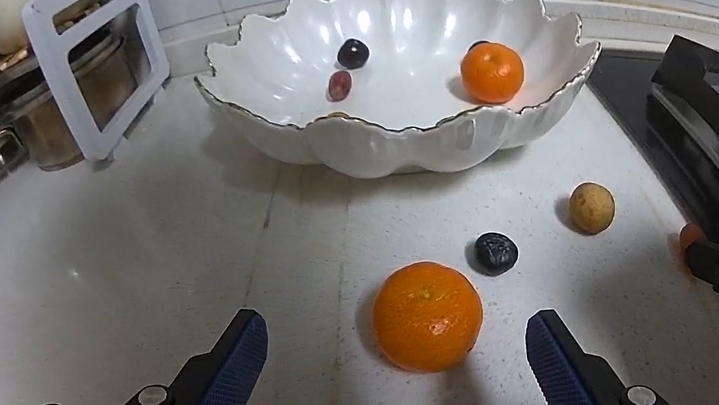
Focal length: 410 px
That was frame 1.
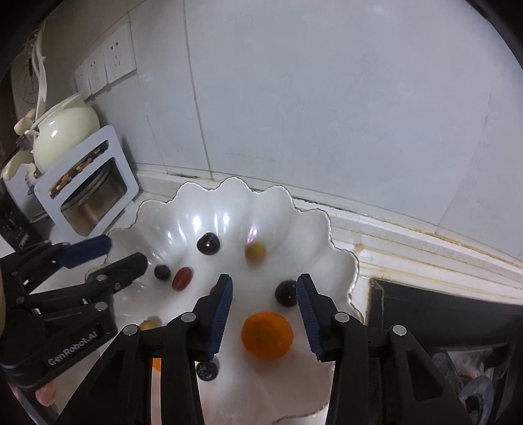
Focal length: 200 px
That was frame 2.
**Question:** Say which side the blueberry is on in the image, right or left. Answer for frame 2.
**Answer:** Left

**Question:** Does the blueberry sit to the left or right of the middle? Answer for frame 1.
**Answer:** Right

